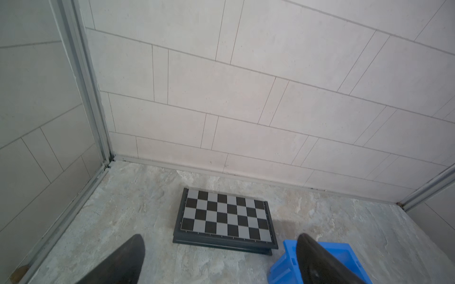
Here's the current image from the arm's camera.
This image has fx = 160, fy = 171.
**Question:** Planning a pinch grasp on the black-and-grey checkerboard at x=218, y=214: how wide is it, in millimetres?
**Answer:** Best guess: 101 millimetres.

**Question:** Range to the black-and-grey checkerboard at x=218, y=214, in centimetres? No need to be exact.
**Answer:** Close to 40 centimetres.

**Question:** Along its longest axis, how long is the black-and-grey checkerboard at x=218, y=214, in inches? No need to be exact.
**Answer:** 9 inches or so.

